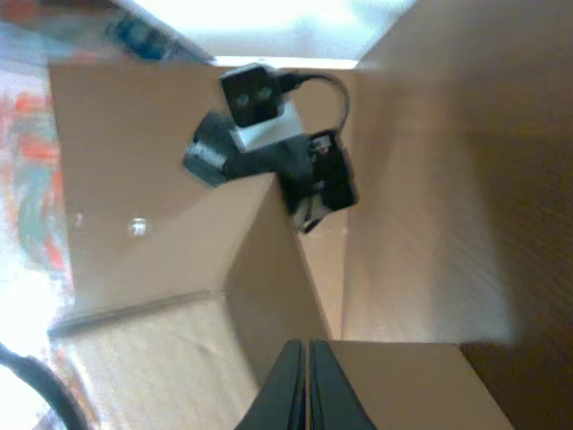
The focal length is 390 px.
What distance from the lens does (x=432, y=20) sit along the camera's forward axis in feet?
1.196

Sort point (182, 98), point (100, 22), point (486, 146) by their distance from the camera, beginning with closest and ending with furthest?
1. point (486, 146)
2. point (182, 98)
3. point (100, 22)

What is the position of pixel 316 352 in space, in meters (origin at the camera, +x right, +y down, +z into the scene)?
(0.007, 0.029, 0.081)

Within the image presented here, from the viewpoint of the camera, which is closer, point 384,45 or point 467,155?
point 467,155

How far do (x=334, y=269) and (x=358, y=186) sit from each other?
29.5cm

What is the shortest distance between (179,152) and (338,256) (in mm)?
469

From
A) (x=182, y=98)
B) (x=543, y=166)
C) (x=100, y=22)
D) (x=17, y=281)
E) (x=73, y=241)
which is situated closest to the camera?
(x=543, y=166)

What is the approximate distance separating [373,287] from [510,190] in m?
0.421

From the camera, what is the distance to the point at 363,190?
2.424 ft

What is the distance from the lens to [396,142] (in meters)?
0.488

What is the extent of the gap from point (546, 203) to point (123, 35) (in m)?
2.436

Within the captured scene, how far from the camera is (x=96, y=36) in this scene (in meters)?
2.176

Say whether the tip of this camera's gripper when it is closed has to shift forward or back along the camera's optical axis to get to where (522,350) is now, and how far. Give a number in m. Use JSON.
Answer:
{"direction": "forward", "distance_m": 0.109}

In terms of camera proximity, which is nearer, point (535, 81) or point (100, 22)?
point (535, 81)

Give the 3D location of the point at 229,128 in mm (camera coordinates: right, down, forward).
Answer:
(-54, -84, 380)

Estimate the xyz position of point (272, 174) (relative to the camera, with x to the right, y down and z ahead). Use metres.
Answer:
(-0.009, -0.028, 0.277)

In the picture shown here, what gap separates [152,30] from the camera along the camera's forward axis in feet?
7.064

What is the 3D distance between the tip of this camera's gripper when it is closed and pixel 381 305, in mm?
480

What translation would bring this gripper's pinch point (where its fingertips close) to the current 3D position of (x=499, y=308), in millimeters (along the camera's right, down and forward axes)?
(124, 23, 133)

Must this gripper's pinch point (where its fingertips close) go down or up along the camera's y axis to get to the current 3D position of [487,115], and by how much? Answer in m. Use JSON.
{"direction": "up", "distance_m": 0.101}

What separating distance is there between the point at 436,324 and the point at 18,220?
2.721 m

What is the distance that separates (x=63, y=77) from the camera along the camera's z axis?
93.0 centimetres

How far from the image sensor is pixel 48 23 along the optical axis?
2.166 m

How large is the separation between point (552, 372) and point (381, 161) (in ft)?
1.430

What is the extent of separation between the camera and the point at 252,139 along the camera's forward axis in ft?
1.027

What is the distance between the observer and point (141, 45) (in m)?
2.172
